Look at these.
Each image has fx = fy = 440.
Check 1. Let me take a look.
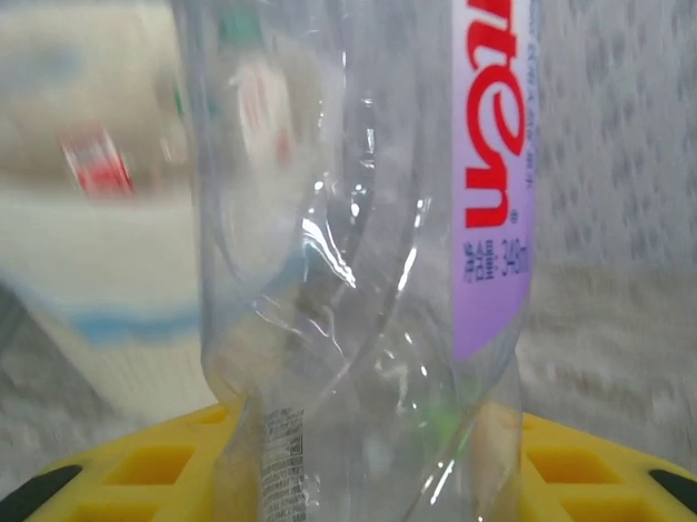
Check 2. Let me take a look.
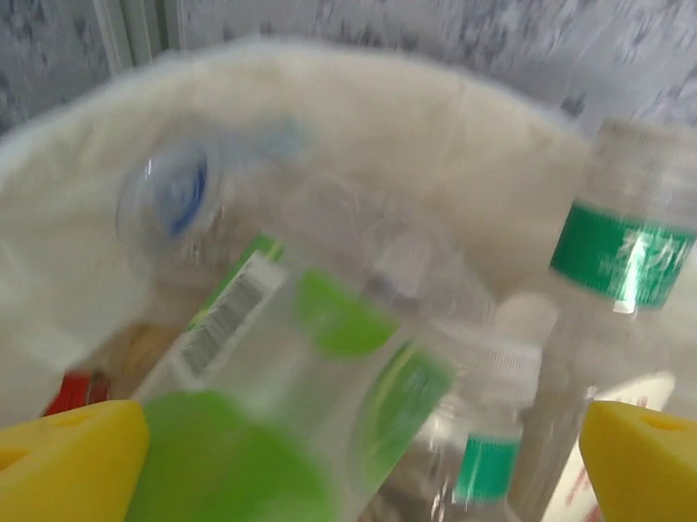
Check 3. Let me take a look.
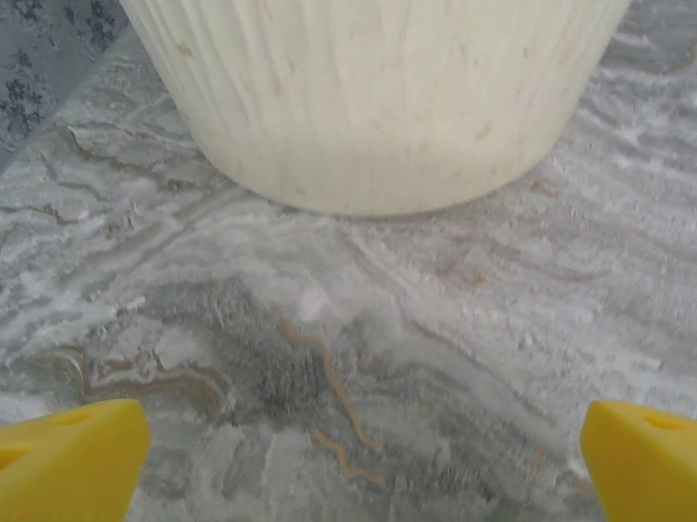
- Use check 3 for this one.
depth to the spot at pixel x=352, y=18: 4.5 inches
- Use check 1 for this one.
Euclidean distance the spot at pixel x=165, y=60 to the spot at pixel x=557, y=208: 20.8 inches
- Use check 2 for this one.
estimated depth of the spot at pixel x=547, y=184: 6.9 inches
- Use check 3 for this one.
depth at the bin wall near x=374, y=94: 5.4 inches
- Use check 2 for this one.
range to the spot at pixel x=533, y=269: 7.6 inches
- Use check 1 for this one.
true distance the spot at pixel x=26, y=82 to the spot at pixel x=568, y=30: 19.5 inches
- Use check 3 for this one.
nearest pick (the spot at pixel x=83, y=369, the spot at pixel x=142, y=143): The spot at pixel x=83, y=369
